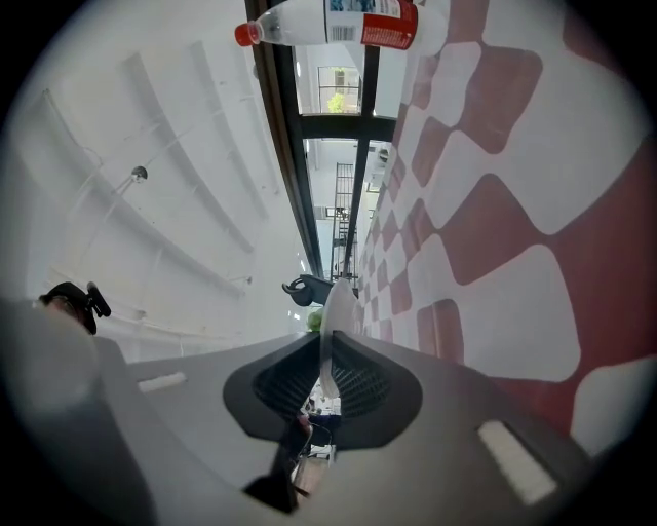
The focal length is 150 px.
Checking: how far is the spot at (453, 301) from my camera right now? (in metres)
Answer:
0.12 m
How far away from the viewer does the spot at (325, 218) sit? (in metres)
Answer:
5.80 m
Depth of the spot at (375, 187) from the viewer? (in metres)
Answer:
5.47 m
Of the two, the spot at (410, 293) and the spot at (318, 185), which one is farther back?
Answer:
the spot at (318, 185)
